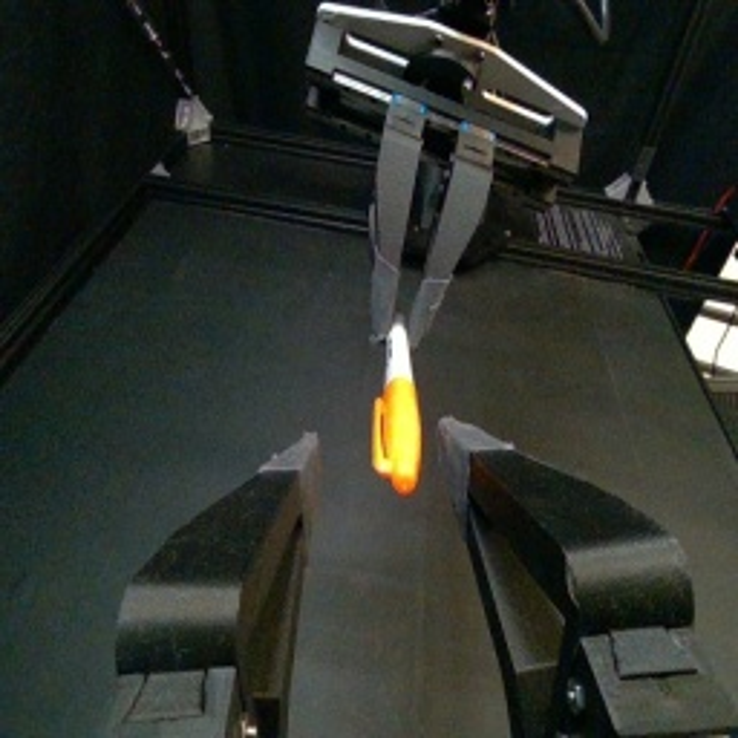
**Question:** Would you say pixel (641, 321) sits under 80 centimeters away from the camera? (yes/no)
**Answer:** Yes.

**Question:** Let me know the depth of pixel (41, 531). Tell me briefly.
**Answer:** Seen from the camera, pixel (41, 531) lies at a depth of 35.3 centimeters.

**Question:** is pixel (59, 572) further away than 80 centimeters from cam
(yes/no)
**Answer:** No.

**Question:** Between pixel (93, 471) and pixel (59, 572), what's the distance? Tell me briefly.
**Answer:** Straight-line distance, pixel (93, 471) to pixel (59, 572): 7.1 centimeters.

